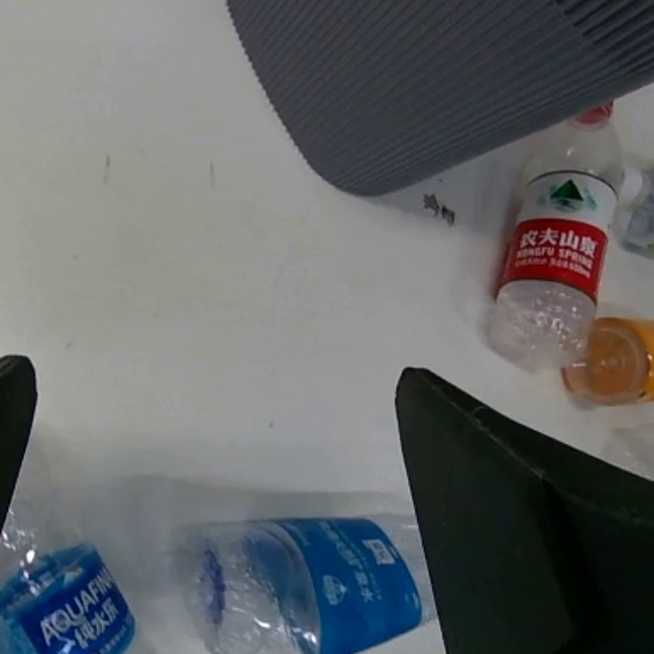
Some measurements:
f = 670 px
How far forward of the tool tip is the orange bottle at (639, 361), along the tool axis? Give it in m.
0.170 m
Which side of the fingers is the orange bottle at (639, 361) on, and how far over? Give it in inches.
right 10.8 in
